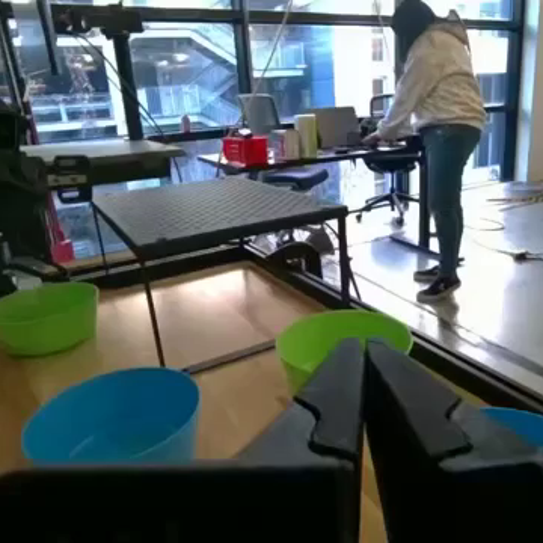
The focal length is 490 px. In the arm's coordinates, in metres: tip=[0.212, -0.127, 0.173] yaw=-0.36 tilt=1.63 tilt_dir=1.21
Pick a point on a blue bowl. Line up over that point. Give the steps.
Blue bowl: at (121, 420)
Going straight down, the gripper lands: below the image
Offset right in the image ≈ -0.183 m
Offset up in the image ≈ 0.242 m
Image right, in the arm's axes = (cos(yaw), sin(yaw)) = (cos(-0.36), sin(-0.36)) = (0.936, -0.352)
Image up, in the arm's axes = (-sin(yaw), cos(yaw)) = (0.352, 0.936)
Move = offset right × image right + offset up × image up = -0.183 × (0.936, -0.352) + 0.242 × (0.352, 0.936) = (-0.086, 0.291) m
Target = tip + move = (0.212, -0.127) + (-0.086, 0.291) = (0.126, 0.164) m
Distance to move = √((-0.086)² + 0.291²) = 0.303 m
Lined up already (within 0.02 m)? 0.303 ≥ 0.02, so no
